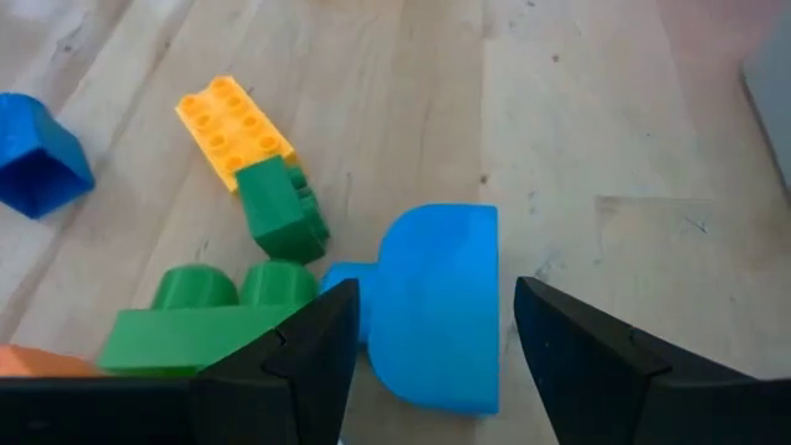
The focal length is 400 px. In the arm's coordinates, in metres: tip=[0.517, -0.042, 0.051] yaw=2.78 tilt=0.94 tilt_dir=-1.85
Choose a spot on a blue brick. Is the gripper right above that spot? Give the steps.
Blue brick: pixel (439, 310)
Going straight down, the gripper lands at: (436, 306)
Offset right in the image ≈ 0.001 m
Offset up in the image ≈ -0.002 m
Image right, in the arm's axes = (cos(yaw), sin(yaw)) = (cos(2.78), sin(2.78)) = (-0.935, 0.354)
Image up, in the arm's axes = (-sin(yaw), cos(yaw)) = (-0.354, -0.935)
Move = offset right × image right + offset up × image up = 0.001 × (-0.935, 0.354) + (-0.002) × (-0.354, -0.935) = (0.000, 0.002) m
Target = tip + move = (0.517, -0.042) + (0.000, 0.002) = (0.517, -0.040) m
Distance to move = √(0.000² + 0.002²) = 0.002 m
Lined up (within 0.02 m)? 0.002 < 0.02, so yes
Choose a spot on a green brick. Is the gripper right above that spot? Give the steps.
Green brick: pixel (199, 324)
Going straight down, the gripper lands at: (436, 306)
Offset right in the image ≈ -0.073 m
Offset up in the image ≈ -0.004 m
Image right, in the arm's axes = (cos(yaw), sin(yaw)) = (cos(2.78), sin(2.78)) = (-0.935, 0.354)
Image up, in the arm's axes = (-sin(yaw), cos(yaw)) = (-0.354, -0.935)
Move = offset right × image right + offset up × image up = -0.073 × (-0.935, 0.354) + (-0.004) × (-0.354, -0.935) = (0.070, -0.022) m
Target = tip + move = (0.517, -0.042) + (0.070, -0.022) = (0.587, -0.064) m
Distance to move = √(0.070² + (-0.022)²) = 0.073 m
Lined up (within 0.02 m)? 0.073 ≥ 0.02, so no
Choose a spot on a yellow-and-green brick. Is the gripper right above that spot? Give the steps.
Yellow-and-green brick: pixel (251, 157)
Going straight down, the gripper lands at: (436, 306)
Offset right in the image ≈ -0.073 m
Offset up in the image ≈ 0.068 m
Image right, in the arm's axes = (cos(yaw), sin(yaw)) = (cos(2.78), sin(2.78)) = (-0.935, 0.354)
Image up, in the arm's axes = (-sin(yaw), cos(yaw)) = (-0.354, -0.935)
Move = offset right × image right + offset up × image up = -0.073 × (-0.935, 0.354) + 0.068 × (-0.354, -0.935) = (0.044, -0.089) m
Target = tip + move = (0.517, -0.042) + (0.044, -0.089) = (0.561, -0.131) m
Distance to move = √(0.044² + (-0.089)²) = 0.099 m
Lined up (within 0.02 m)? 0.099 ≥ 0.02, so no
